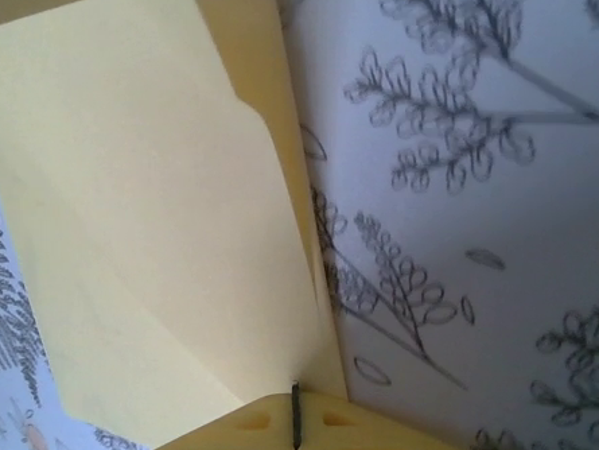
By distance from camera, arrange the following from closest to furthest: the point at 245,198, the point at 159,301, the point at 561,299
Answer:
the point at 561,299 → the point at 245,198 → the point at 159,301

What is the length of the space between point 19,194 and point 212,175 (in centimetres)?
6.6

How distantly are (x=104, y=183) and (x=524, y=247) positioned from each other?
3.03 inches

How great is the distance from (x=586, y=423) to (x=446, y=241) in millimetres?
29

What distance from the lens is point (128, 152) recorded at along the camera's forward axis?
3.77 inches

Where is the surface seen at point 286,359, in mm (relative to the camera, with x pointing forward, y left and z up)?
(91, 2, -23)

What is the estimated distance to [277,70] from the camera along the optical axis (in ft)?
0.248

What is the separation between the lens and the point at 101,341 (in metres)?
0.124

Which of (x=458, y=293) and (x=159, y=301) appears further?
(x=159, y=301)

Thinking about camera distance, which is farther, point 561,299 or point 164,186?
point 164,186

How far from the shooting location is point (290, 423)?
0.078 meters

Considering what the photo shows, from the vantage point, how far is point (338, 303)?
83 mm

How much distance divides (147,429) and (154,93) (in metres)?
0.081

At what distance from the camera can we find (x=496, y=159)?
2.50 inches

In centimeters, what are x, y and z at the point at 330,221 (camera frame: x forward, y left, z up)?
(7.9, -0.5, 0.1)

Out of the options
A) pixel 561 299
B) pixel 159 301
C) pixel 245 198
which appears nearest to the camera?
pixel 561 299

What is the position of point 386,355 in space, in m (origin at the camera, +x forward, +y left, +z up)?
(0.081, -0.013, -0.020)

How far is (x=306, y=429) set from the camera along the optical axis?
0.077 meters

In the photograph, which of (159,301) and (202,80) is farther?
(159,301)

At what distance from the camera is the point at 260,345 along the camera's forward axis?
0.093 m

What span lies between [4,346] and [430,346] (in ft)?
0.460

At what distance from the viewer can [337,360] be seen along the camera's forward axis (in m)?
0.085

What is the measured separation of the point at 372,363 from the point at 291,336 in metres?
0.014
